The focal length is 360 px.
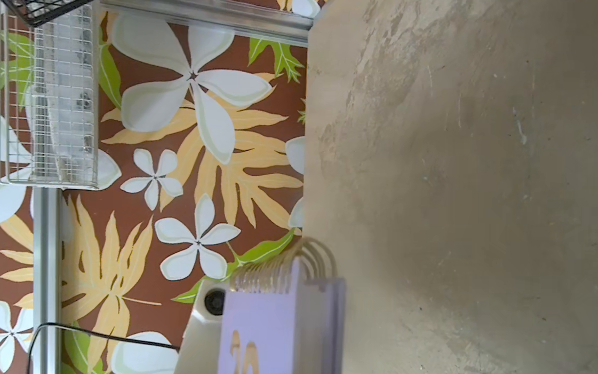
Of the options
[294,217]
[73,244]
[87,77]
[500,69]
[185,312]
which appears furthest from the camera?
[294,217]

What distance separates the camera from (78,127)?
0.45 meters

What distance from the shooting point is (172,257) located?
24.81 inches

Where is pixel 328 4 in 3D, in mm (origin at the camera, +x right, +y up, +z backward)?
(47, 258, -576)

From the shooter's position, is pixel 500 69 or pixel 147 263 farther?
pixel 147 263

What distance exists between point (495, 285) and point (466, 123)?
0.12 metres

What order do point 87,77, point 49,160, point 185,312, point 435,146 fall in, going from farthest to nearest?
1. point 185,312
2. point 49,160
3. point 87,77
4. point 435,146

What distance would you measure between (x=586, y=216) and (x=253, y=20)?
0.60m

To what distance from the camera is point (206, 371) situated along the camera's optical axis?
0.26 meters

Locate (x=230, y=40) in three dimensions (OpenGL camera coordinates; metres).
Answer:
(-0.124, 0.244, -0.676)

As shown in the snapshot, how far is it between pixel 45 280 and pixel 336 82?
20.60 inches

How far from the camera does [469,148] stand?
27.9 cm

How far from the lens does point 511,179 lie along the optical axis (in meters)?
0.24

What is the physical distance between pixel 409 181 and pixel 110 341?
55.2 centimetres

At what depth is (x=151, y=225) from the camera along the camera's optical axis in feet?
2.04

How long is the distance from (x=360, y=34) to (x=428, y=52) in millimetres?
148

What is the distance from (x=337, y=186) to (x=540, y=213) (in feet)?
0.99

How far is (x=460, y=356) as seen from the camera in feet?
0.89

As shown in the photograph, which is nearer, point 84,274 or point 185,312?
point 84,274

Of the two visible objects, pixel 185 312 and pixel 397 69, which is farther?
pixel 185 312

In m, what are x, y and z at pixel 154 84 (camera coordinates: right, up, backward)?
(-0.247, 0.161, -0.630)

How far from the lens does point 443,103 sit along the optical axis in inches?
12.22

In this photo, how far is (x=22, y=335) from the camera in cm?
55.0
